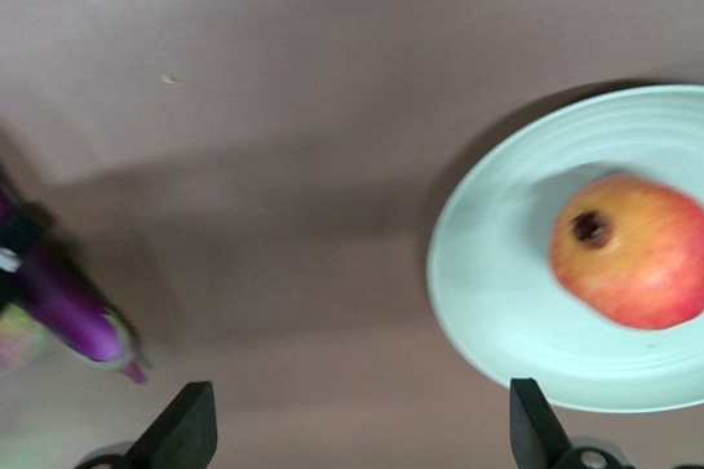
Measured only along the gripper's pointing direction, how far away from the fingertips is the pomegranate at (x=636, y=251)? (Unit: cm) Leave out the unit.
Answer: 6.1
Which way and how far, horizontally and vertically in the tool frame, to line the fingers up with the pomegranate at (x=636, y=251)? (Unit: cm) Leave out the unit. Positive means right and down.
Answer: [11.8, -3.3]
